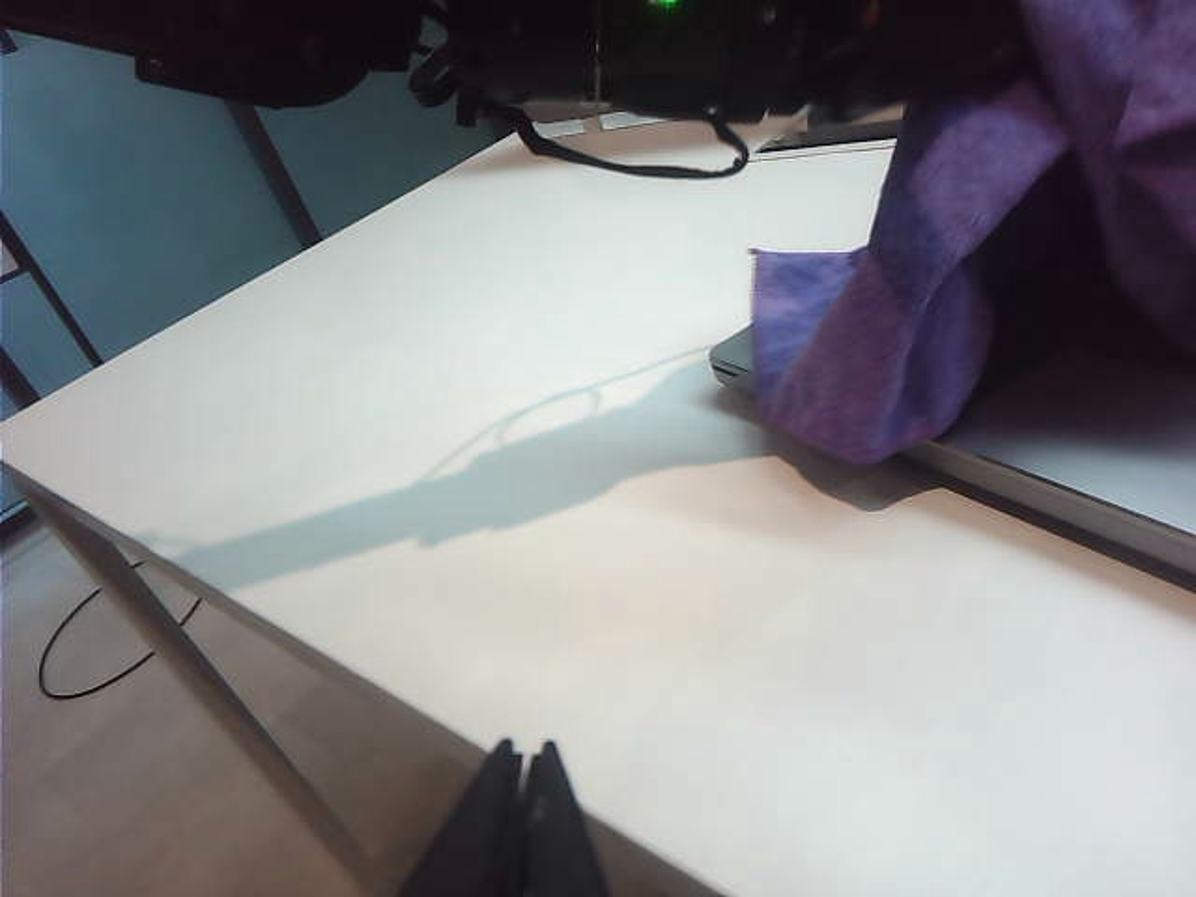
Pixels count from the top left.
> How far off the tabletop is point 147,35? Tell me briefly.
Its height is 22.6 centimeters.
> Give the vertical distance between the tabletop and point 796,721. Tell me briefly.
It's 0.0 centimeters up.
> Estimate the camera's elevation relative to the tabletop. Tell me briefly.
It's 21.3 centimeters up.
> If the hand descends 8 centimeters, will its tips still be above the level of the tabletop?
Yep
